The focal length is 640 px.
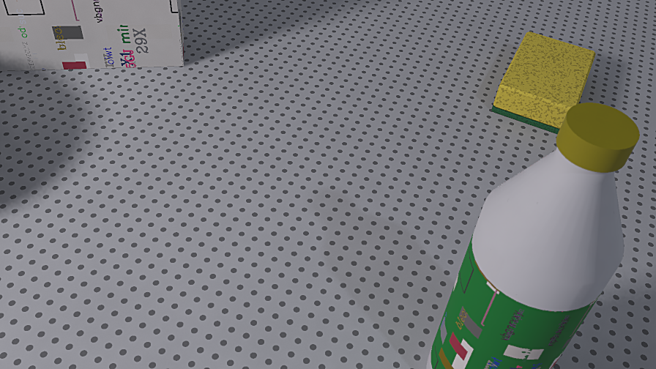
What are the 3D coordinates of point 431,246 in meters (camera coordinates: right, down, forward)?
(0.080, 0.048, 0.492)

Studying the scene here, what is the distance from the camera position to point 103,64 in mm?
614

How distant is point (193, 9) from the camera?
2.314 ft

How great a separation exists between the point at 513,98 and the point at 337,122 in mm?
165

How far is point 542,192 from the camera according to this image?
0.283 metres

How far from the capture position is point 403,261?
1.576 ft

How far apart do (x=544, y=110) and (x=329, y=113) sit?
198 millimetres

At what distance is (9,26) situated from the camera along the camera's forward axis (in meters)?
0.573

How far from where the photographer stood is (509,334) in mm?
324

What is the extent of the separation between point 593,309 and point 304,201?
23.0 cm

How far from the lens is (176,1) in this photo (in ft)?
1.902

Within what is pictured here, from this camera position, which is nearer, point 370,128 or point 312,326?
point 312,326

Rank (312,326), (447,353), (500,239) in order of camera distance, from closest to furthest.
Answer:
1. (500,239)
2. (447,353)
3. (312,326)

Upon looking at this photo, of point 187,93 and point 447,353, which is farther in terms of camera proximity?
point 187,93

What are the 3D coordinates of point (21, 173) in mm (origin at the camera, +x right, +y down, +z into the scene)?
(-246, -9, 515)

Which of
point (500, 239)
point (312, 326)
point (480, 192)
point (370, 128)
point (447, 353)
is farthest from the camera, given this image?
point (370, 128)

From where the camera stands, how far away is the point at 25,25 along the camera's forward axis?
57.5 centimetres

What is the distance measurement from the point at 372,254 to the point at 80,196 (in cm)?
23.2

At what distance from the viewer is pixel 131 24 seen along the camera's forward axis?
0.589m

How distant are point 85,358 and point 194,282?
0.086m

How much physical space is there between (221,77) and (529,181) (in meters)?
0.398

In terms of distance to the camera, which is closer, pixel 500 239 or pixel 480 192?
pixel 500 239

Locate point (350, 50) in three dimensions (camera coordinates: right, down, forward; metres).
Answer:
(0.023, -0.140, 0.671)
